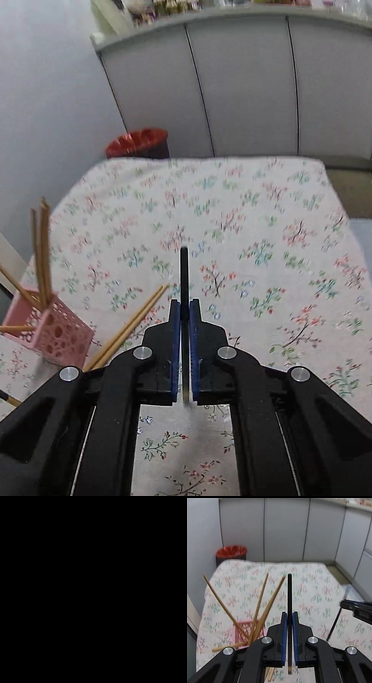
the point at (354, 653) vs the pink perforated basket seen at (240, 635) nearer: The point at (354, 653).
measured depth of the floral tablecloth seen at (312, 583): 56.4 centimetres.
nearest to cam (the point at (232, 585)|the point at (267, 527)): The point at (232, 585).
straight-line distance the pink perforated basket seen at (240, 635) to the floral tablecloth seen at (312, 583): 39.9 centimetres.
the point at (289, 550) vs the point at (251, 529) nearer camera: The point at (251, 529).
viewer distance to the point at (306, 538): 111.0 centimetres.
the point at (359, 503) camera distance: 96.1 centimetres.
